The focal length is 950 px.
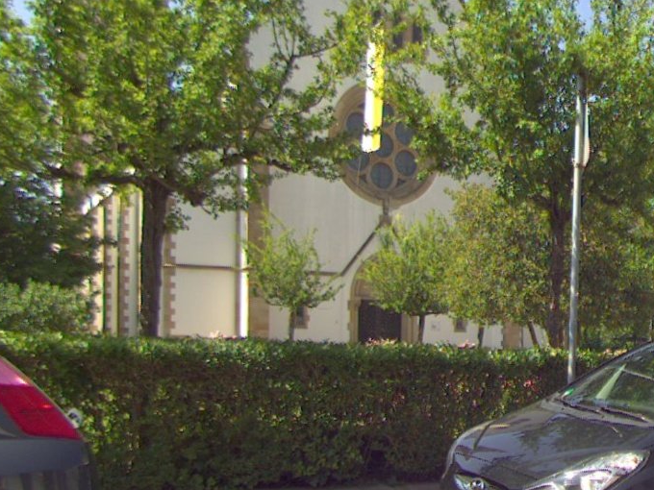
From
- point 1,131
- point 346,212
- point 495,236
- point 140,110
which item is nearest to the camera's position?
point 140,110

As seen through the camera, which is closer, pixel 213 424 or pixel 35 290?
pixel 213 424

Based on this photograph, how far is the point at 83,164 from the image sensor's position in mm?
7742

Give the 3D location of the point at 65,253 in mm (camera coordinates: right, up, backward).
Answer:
(-10214, -480, -42159)

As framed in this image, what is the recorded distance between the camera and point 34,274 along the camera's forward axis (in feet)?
133

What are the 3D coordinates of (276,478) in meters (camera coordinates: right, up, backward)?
(-0.35, -1.62, -6.96)

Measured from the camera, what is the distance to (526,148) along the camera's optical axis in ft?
26.3

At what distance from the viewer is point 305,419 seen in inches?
273

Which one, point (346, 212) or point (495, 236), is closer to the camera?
point (495, 236)

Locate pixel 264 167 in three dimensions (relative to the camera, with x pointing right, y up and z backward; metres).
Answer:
(-0.44, 0.57, -7.84)

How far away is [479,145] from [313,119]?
3.22 meters

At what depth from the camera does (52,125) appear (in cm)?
823

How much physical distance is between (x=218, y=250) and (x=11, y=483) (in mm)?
34605

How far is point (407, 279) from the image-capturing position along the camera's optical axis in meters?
30.8

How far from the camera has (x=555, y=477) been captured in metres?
4.52

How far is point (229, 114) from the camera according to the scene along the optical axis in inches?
279

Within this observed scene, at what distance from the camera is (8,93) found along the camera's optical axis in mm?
7965

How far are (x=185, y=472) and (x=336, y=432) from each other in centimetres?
107

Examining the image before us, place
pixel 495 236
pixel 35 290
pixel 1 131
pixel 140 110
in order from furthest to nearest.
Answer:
1. pixel 35 290
2. pixel 495 236
3. pixel 1 131
4. pixel 140 110

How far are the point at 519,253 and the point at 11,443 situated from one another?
1472 centimetres

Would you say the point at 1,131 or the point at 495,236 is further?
the point at 495,236

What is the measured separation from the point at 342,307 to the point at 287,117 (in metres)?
32.5

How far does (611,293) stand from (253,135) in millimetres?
11958
